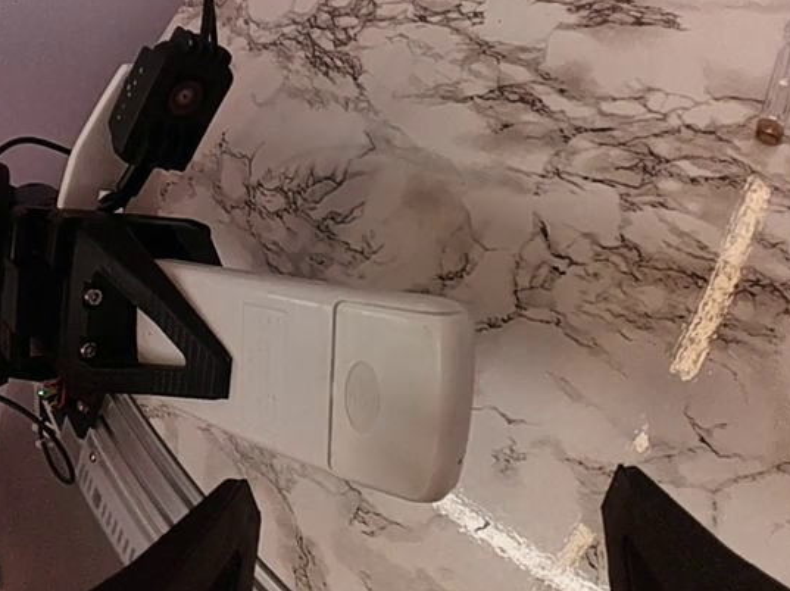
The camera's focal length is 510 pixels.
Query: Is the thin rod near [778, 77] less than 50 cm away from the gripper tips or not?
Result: Yes.
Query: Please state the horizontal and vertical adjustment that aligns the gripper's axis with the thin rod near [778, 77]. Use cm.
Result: right by 17.6, then up by 7.5
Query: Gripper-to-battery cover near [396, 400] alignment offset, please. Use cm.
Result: left by 0.8, then up by 0.1
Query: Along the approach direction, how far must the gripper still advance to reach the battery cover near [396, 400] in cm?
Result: 3.0
